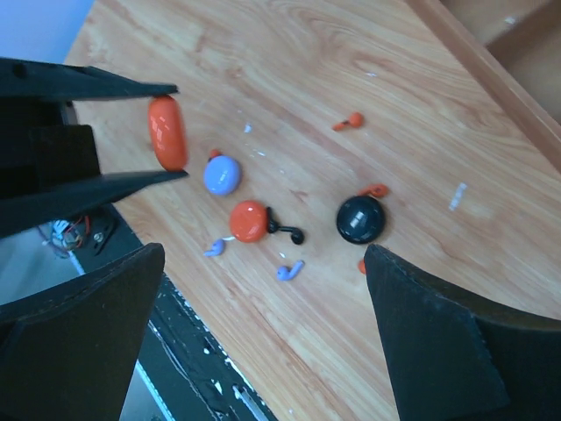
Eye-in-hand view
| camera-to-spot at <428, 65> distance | 0.337 meters |
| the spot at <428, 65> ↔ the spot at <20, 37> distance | 0.716 meters |
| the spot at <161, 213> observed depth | 0.487 meters |
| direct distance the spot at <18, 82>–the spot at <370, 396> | 0.364 meters |
